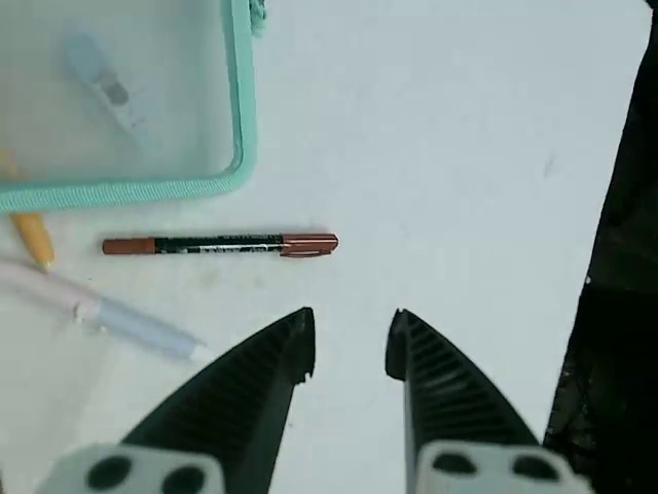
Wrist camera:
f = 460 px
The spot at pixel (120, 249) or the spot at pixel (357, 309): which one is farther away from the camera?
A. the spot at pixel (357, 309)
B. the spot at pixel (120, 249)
A.
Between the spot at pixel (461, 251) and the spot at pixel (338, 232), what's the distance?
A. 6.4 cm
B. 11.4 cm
B.
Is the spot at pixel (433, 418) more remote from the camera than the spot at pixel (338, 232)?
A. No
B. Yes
A.
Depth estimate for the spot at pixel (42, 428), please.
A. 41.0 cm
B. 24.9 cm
B.
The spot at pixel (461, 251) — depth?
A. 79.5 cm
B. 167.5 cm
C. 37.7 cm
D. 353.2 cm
C.
